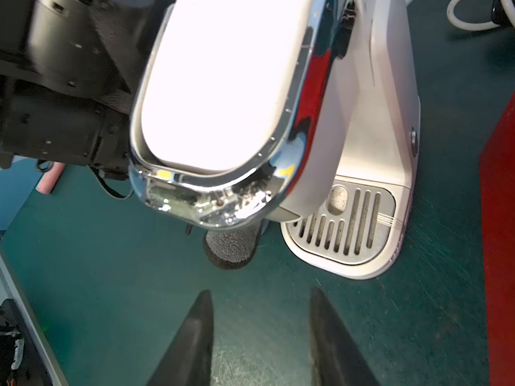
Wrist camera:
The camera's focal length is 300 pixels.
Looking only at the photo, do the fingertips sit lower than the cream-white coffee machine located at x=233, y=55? Yes.
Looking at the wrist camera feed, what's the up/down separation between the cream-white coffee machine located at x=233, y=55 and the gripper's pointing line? Up: 65 millimeters.
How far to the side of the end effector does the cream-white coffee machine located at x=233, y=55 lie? Left: 9 millimeters.
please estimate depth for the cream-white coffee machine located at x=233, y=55 127 millimeters.
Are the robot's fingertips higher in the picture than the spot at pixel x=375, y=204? No.
